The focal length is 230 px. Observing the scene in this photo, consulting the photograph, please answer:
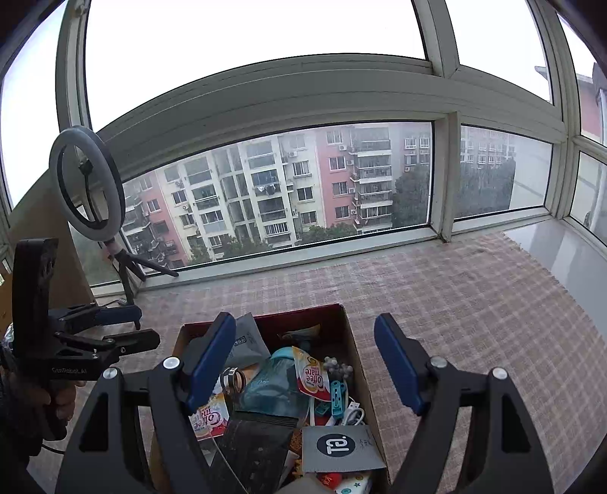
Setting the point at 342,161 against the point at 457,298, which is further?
the point at 342,161

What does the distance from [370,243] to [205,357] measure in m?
0.535

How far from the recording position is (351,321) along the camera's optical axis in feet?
1.311

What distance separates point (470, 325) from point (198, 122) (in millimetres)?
610

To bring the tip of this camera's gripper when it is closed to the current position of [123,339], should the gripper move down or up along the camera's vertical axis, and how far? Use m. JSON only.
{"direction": "down", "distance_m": 0.035}

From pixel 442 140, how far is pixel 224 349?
57.9cm

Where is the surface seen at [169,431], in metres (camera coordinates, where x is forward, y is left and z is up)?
(0.043, 0.038, -0.050)

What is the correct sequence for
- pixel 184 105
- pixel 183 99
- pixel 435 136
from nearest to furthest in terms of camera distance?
pixel 184 105, pixel 183 99, pixel 435 136

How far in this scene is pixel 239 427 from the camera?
0.177 metres

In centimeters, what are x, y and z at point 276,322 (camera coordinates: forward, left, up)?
(32.4, 4.0, -10.0)

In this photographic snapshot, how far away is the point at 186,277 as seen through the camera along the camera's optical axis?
0.564 meters

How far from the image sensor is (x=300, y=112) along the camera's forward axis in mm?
362

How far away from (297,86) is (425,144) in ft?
1.098

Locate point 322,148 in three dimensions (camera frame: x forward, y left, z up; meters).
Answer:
(0.464, -0.038, 0.225)

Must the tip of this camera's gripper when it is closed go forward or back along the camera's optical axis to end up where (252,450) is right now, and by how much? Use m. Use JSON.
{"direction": "forward", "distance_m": 0.022}

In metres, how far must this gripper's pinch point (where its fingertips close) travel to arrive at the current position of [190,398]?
0.080

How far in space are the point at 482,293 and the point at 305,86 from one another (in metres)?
0.526

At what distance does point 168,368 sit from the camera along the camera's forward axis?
0.224 ft

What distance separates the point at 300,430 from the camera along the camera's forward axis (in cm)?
20.2

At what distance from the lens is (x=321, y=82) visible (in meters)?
0.327

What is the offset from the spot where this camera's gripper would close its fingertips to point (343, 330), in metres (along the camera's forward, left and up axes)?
(0.193, -0.055, -0.075)

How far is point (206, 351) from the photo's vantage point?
83 millimetres

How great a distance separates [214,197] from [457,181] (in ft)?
1.911

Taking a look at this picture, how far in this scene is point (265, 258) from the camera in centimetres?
58.0

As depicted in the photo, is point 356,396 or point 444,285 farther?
point 444,285

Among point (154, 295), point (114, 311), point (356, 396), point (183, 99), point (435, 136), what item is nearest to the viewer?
point (114, 311)

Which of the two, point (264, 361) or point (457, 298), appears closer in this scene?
point (264, 361)
